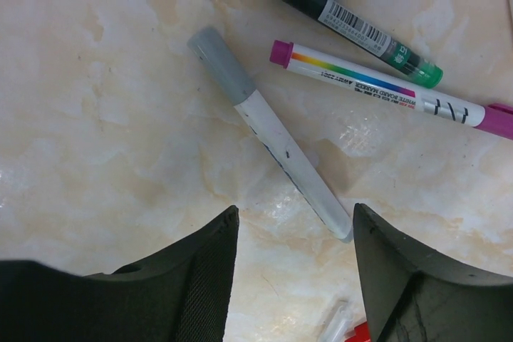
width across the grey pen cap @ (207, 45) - 1.1cm
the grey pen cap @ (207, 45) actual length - 3.2cm
